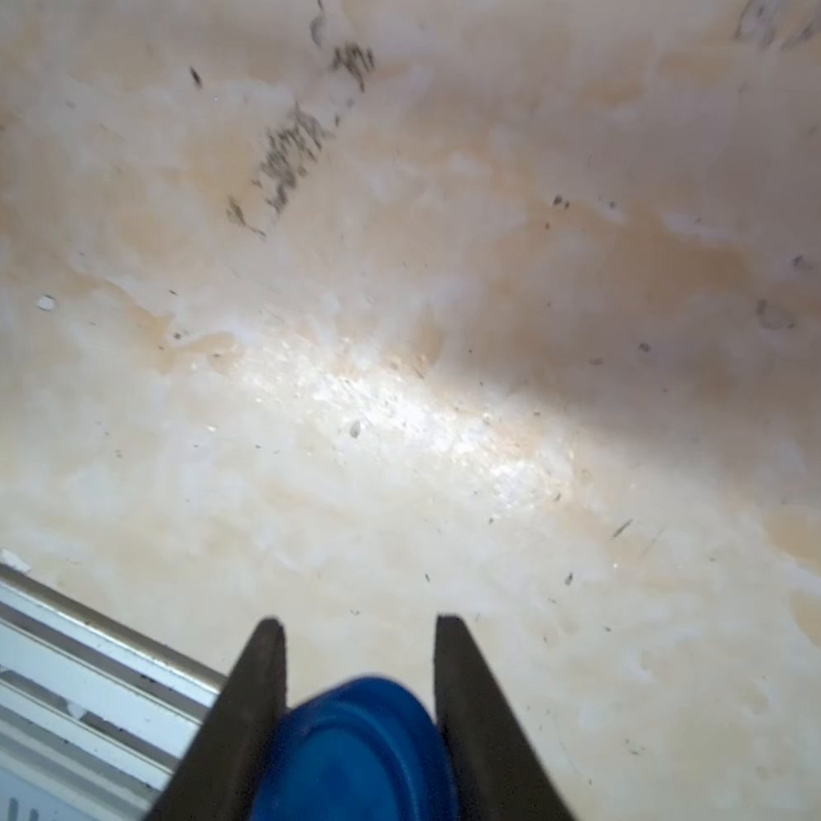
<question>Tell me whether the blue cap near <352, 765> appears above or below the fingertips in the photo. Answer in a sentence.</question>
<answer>In the photo, the blue cap near <352, 765> is below the fingertips.</answer>
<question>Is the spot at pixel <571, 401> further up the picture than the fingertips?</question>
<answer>Yes.</answer>
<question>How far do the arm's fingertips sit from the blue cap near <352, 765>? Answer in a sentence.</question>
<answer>The gap between the jaw tips and the blue cap near <352, 765> is about 2.2 centimeters.</answer>
